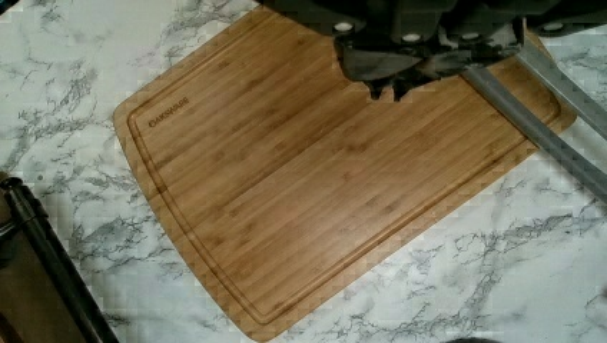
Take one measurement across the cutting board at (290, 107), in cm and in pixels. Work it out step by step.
True size ~ 29.3 cm
Opposite edges: (231, 25), (393, 250)
Apparent size = sqrt((393 - 231)**2 + (250 - 25)**2) = 277 px
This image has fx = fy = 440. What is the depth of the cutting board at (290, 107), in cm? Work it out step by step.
Depth = focal length * true size / apparent size = 440 * 29.3 / 277 = 46.5 cm
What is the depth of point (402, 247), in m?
0.453
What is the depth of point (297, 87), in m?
0.460
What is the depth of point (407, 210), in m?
0.439
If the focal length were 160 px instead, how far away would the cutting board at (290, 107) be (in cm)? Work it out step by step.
Depth = focal length * true size / apparent size = 160 * 29.3 / 277 = 16.9 cm
